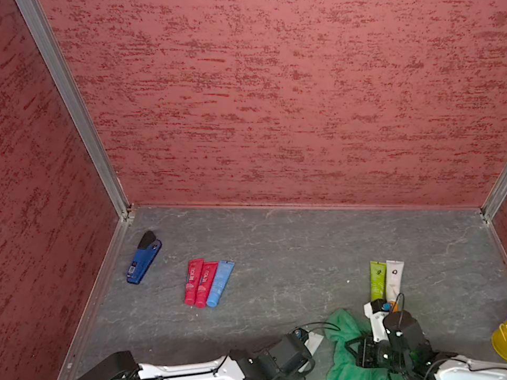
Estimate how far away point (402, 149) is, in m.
1.090
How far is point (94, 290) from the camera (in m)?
1.096
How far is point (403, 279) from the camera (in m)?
1.057
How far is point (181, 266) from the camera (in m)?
1.089
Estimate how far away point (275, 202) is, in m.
1.255
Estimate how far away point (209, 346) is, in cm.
94.0
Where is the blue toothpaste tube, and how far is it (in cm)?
(223, 272), 105.9 cm
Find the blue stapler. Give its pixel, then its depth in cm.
(149, 246), 112.1 cm
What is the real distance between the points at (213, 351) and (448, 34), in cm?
90.7
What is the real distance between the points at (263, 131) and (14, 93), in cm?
55.5
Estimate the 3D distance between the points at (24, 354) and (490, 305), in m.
1.121
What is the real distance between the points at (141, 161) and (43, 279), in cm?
44.0
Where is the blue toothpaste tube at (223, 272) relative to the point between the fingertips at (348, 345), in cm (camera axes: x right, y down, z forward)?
-32.1, -16.3, 14.6
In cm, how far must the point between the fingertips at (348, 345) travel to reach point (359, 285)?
19.8
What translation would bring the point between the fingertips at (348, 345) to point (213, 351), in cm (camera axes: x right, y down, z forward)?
-32.3, 1.7, 1.6
